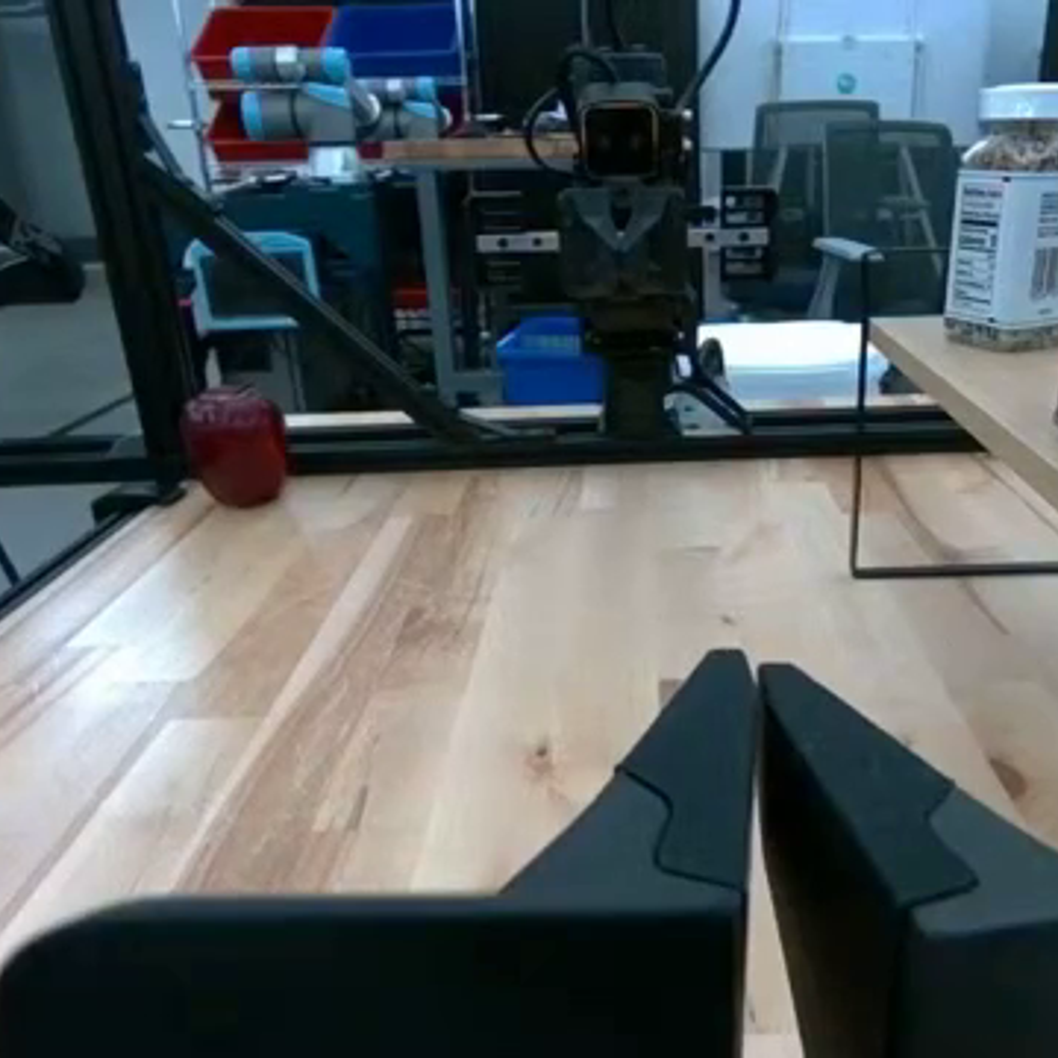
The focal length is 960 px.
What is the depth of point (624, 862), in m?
0.06
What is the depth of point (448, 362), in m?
2.66
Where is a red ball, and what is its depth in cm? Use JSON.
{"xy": [233, 424], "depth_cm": 66.2}
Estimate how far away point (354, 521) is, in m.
0.65
